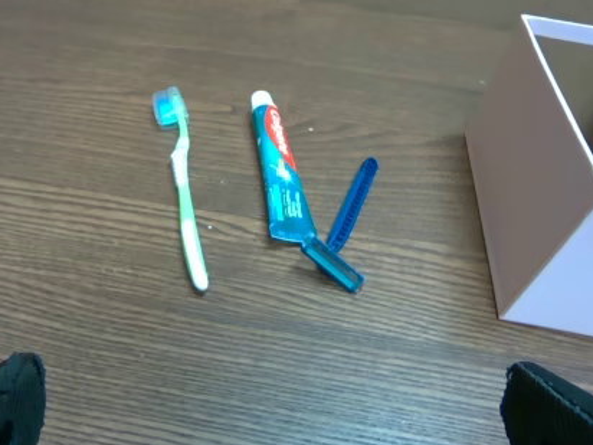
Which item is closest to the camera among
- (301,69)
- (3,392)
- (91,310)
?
(3,392)

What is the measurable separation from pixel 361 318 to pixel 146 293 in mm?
119

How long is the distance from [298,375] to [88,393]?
0.327 feet

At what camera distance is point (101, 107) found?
1.178 feet

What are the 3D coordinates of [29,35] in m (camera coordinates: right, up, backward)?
(-0.249, 0.174, -0.419)

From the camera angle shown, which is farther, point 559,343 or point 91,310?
point 559,343

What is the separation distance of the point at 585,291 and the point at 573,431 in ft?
0.633

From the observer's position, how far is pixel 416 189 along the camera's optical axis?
1.116ft

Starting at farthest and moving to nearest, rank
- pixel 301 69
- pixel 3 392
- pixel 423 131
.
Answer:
pixel 301 69 → pixel 423 131 → pixel 3 392

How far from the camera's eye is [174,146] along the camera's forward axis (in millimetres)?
339

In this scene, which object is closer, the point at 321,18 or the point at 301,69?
the point at 301,69

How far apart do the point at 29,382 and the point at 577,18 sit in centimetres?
64.6

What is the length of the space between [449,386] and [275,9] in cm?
43.6

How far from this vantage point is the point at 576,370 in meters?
0.256

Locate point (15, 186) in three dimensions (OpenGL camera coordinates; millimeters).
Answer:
(-182, 23, -293)

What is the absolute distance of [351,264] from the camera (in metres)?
0.286

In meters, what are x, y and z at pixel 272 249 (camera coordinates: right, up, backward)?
(-0.015, -0.017, -0.286)

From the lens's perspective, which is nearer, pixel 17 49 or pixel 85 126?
pixel 85 126

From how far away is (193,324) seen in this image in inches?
9.64

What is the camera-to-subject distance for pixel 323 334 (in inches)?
9.88

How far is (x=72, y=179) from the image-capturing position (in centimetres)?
30.4

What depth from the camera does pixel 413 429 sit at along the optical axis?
22.3cm

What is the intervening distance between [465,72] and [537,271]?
0.294 metres
